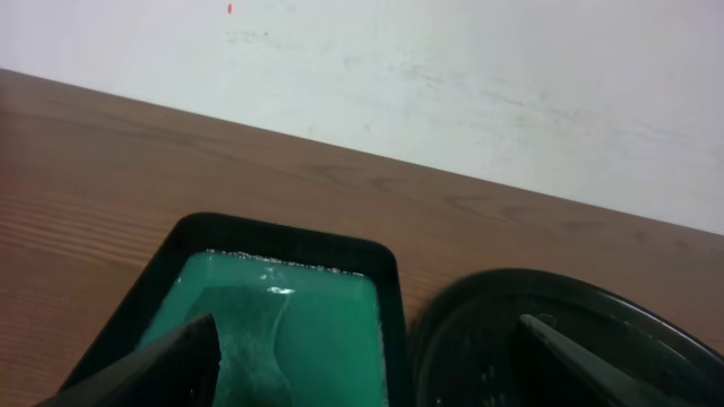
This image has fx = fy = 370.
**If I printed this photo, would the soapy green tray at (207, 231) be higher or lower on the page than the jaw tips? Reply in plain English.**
In the photo, the soapy green tray at (207, 231) appears higher than the jaw tips.

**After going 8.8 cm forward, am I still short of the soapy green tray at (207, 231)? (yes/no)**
Yes.

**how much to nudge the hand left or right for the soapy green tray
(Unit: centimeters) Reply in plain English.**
Maybe 13.3 cm left.

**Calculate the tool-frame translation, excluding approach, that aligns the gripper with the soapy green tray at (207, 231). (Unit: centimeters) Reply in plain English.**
Shift 13.3 cm left and 8.7 cm down.

